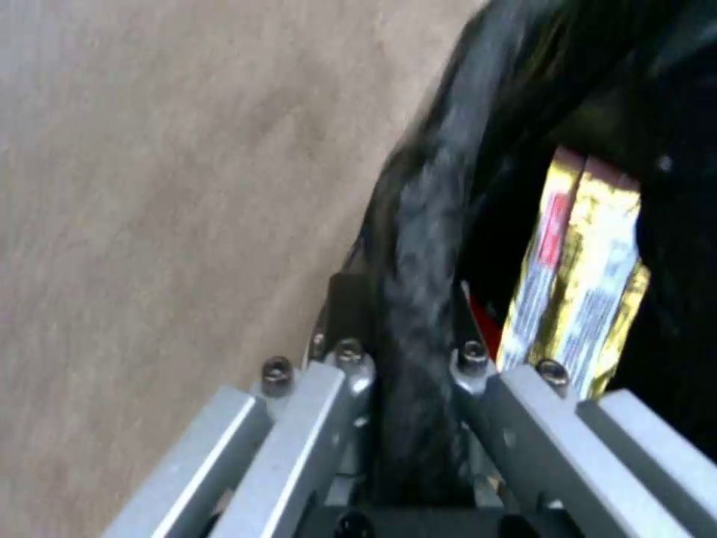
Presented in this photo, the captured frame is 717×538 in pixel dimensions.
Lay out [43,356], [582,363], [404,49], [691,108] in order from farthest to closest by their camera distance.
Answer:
[404,49]
[43,356]
[582,363]
[691,108]

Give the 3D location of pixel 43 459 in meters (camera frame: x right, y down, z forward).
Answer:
(-0.229, 0.105, 0.263)

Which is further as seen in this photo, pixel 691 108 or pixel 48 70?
pixel 48 70

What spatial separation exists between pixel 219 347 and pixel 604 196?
0.294 metres

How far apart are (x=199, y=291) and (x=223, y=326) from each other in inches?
1.23

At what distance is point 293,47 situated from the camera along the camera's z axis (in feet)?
1.270

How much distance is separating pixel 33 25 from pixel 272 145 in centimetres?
20.8

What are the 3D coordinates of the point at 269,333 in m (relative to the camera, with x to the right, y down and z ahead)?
(-0.081, 0.045, 0.333)

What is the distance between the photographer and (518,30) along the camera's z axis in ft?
0.411

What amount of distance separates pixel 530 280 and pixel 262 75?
295 millimetres

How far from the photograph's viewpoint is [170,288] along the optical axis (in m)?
0.311

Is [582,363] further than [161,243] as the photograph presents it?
No

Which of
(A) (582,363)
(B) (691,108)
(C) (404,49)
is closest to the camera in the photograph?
(B) (691,108)

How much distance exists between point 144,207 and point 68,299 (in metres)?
0.078

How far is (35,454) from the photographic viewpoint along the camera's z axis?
0.859 ft

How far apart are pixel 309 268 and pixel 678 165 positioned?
0.896ft

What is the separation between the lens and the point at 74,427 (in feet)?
0.892

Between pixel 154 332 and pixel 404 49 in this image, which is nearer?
pixel 154 332

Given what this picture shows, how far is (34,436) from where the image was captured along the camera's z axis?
263mm

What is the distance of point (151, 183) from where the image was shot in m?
0.317

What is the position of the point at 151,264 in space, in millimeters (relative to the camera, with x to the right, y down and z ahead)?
(-175, -2, 307)

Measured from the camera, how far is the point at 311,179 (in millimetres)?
371

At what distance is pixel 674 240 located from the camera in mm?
193
